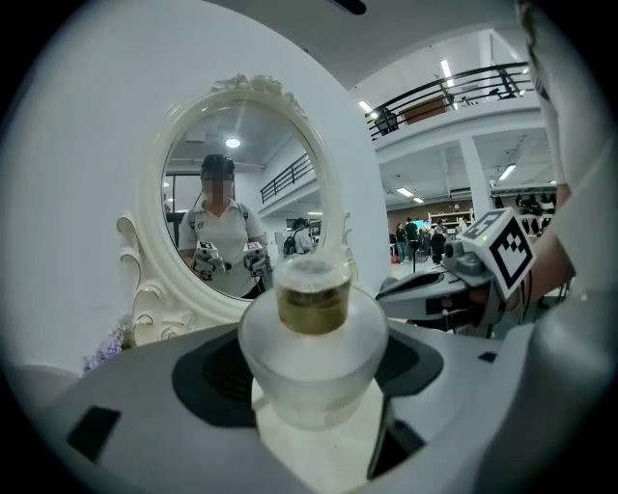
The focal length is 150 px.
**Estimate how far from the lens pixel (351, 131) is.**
About 640 millimetres

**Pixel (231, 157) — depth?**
About 306 millimetres

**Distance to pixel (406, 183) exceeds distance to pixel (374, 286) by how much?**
About 3171 millimetres

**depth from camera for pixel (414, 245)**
About 2574 millimetres

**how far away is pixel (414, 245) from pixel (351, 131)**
About 2768 millimetres

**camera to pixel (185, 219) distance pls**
About 246 millimetres

